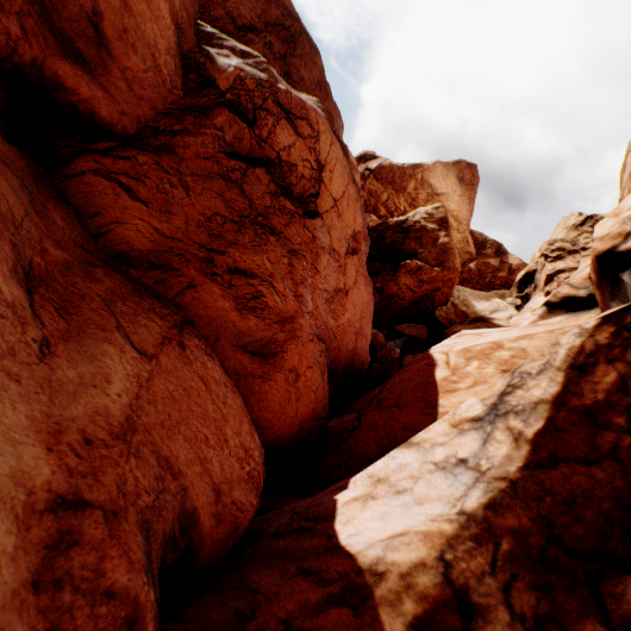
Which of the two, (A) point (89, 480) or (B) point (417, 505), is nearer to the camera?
(A) point (89, 480)

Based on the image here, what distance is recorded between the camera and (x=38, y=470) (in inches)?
167

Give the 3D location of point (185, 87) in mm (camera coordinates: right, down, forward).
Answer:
(-4798, -8498, 14512)

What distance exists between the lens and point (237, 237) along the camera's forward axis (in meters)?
11.8

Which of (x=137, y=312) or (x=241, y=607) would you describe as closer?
(x=241, y=607)

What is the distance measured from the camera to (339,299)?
16.2 meters

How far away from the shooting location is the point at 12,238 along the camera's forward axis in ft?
19.6

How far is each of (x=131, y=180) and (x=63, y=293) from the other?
16.7ft

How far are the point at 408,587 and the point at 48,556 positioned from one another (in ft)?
15.8

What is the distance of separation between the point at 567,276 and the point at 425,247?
1235 cm

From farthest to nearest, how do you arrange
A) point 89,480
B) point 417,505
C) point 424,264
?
point 424,264 > point 417,505 > point 89,480

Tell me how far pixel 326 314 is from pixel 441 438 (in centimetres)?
795

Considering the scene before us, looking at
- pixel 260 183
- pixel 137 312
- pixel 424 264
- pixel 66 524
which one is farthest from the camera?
pixel 424 264

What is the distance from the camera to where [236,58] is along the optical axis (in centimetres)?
1696

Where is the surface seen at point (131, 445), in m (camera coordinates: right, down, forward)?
(-2.53, 1.81, 5.47)

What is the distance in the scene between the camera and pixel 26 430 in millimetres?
4451

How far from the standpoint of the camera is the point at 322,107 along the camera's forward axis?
63.9ft

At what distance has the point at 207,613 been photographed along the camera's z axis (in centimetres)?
576

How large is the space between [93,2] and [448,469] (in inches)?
599

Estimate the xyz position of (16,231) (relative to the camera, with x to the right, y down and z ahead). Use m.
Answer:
(-4.72, -1.33, 6.35)

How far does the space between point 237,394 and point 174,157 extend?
8393 millimetres

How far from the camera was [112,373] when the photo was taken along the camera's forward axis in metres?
6.07

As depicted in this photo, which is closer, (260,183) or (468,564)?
(468,564)
